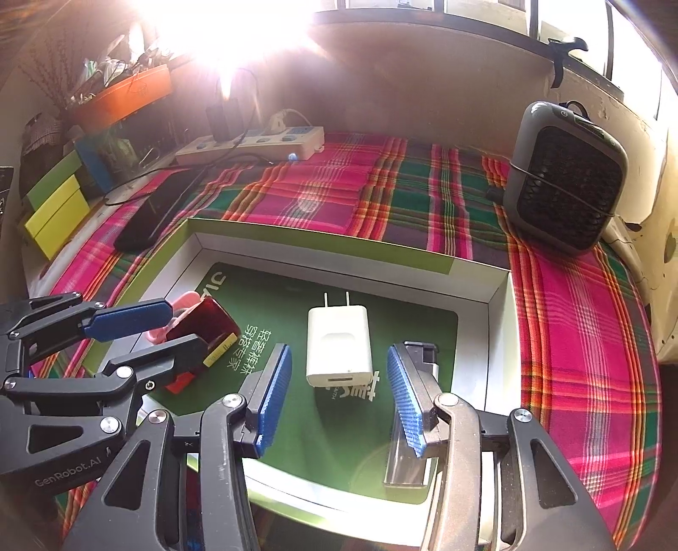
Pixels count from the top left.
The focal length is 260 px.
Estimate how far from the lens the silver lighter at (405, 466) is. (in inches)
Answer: Approximately 3.8in.
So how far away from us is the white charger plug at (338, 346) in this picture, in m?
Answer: Approximately 0.128m.
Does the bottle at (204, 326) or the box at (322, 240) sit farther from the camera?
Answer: It's the box.
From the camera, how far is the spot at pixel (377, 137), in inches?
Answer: Close to 13.8in.
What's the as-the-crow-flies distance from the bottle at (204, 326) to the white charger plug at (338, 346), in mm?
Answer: Around 77mm, point to point.
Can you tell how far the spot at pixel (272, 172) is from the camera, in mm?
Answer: The depth is 291mm.
